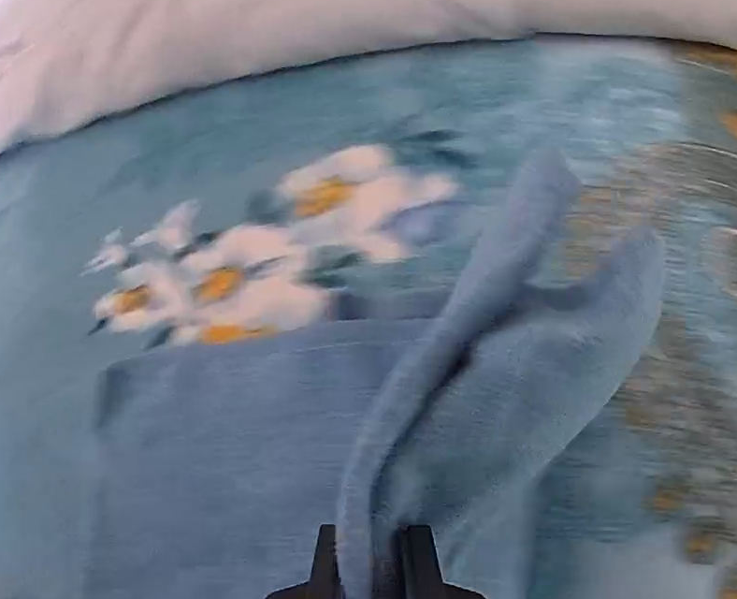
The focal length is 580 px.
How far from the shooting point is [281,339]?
26.8cm

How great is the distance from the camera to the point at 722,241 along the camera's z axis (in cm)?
25.0

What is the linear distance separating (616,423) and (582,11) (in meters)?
0.24

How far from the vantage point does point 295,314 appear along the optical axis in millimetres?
303

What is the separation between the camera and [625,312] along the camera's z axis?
12.6 centimetres

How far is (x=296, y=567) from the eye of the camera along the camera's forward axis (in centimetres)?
22.2

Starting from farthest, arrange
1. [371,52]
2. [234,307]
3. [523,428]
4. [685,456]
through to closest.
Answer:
1. [371,52]
2. [234,307]
3. [685,456]
4. [523,428]

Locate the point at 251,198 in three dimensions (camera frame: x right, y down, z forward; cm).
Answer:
(-7.2, -6.3, 34.8)

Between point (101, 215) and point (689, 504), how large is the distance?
0.41 meters

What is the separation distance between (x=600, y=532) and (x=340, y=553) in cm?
15.8

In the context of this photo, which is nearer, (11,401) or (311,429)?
(311,429)

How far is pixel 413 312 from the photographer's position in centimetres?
28.1

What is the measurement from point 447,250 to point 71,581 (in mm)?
282

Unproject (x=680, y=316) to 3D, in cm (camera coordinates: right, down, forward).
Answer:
(14.6, 0.4, 24.2)

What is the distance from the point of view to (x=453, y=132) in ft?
1.06

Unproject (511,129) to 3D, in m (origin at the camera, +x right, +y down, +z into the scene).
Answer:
(0.081, -0.099, 0.314)

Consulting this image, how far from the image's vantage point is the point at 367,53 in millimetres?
373

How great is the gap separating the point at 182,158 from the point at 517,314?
316mm

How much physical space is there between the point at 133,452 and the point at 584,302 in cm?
23.3

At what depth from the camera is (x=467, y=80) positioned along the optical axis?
1.111 feet

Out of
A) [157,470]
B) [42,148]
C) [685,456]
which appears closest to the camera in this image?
[685,456]

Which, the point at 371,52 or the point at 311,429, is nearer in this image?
the point at 311,429

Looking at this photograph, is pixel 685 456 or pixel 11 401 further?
pixel 11 401
